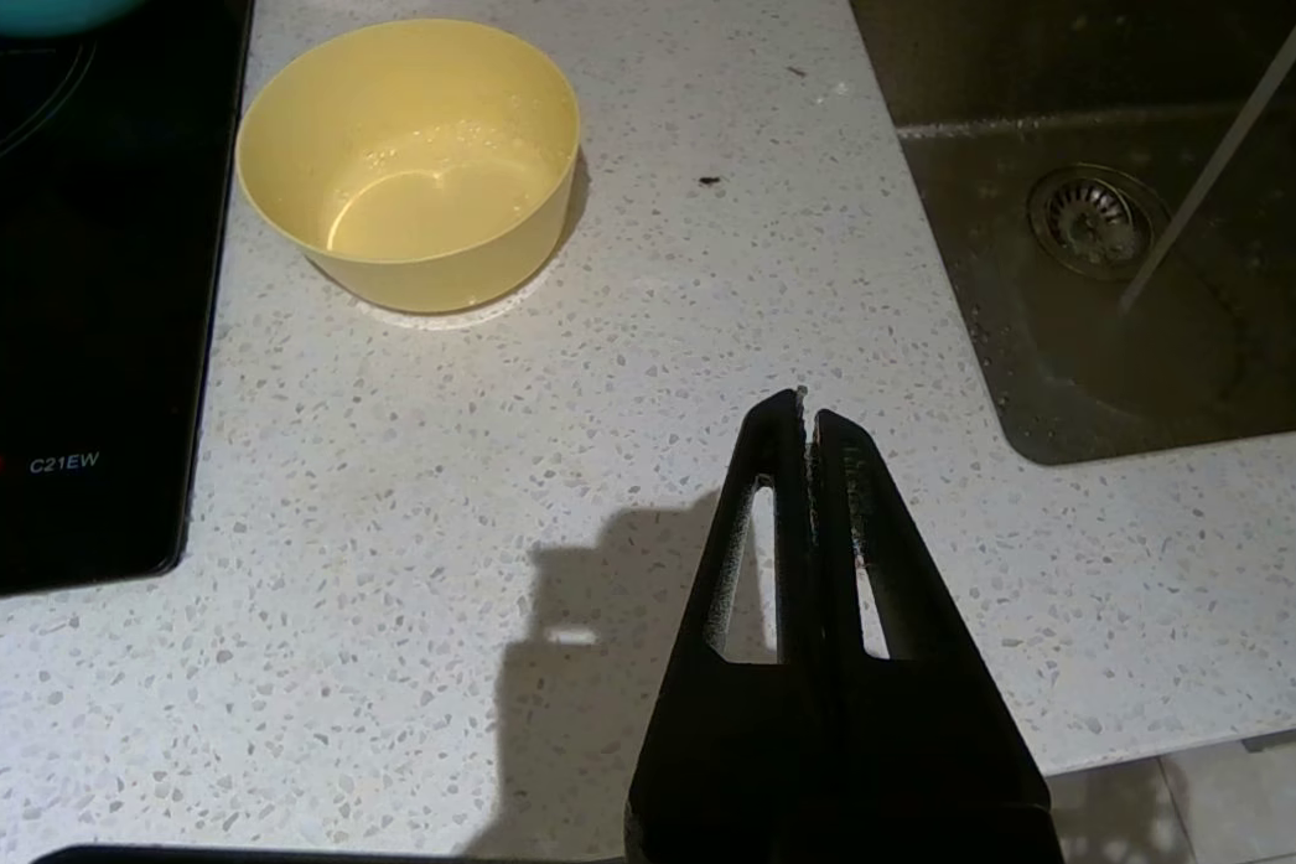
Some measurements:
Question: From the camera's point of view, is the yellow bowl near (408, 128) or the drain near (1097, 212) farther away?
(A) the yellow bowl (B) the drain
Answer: (B) the drain

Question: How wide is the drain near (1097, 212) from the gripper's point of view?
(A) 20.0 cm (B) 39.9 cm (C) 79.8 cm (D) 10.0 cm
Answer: (D) 10.0 cm

